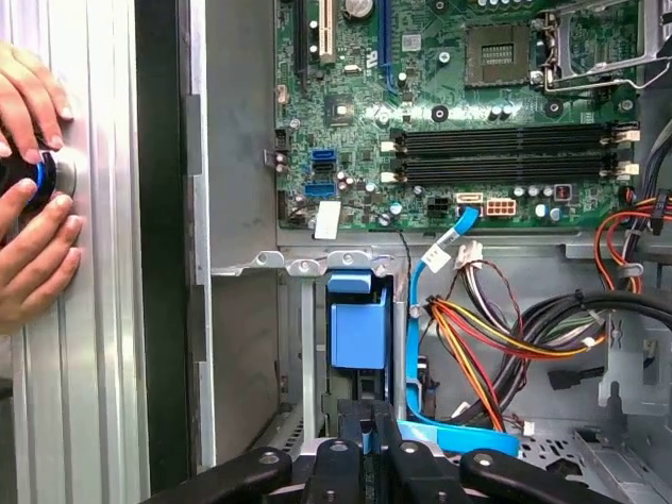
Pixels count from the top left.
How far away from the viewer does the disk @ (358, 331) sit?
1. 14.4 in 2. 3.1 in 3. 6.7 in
3
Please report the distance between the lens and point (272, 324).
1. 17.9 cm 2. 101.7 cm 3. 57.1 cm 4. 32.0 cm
4
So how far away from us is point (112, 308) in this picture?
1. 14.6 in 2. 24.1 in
1
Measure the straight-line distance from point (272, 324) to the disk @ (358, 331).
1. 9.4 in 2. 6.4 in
2
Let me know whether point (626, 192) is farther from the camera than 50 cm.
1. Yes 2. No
2
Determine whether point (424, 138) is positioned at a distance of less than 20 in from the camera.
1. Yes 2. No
1
